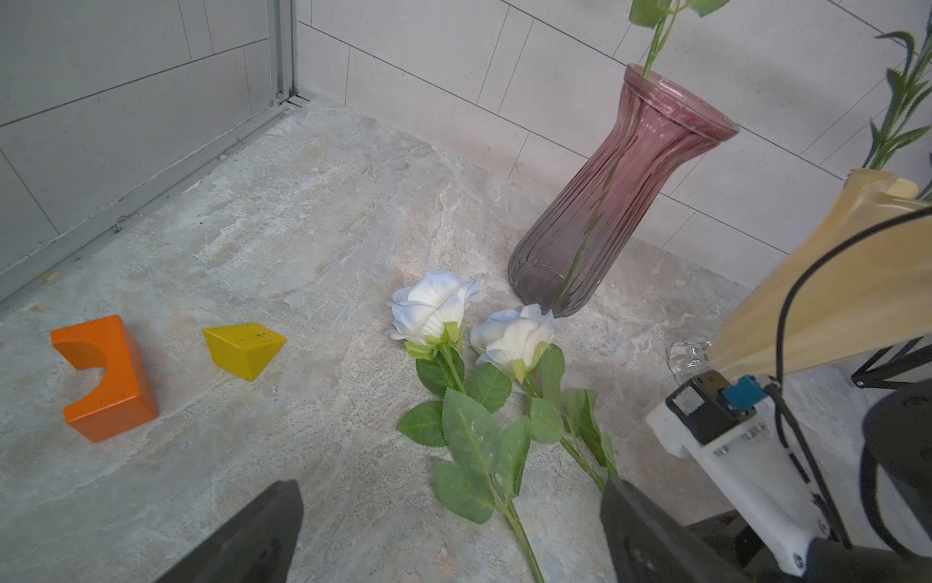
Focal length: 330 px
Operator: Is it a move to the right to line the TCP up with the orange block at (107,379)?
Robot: no
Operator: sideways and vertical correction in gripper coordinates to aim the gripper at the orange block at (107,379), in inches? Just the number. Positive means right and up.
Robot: -7.6, -1.2
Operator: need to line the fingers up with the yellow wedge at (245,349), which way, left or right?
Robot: left
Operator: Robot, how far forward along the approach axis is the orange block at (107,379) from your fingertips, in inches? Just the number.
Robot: 3.2
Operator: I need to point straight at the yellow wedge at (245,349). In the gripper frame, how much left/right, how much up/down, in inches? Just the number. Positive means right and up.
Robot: -5.2, -1.2
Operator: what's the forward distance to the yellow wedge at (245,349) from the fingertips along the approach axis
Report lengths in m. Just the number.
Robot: 0.110
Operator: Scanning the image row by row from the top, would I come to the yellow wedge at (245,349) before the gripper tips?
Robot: yes
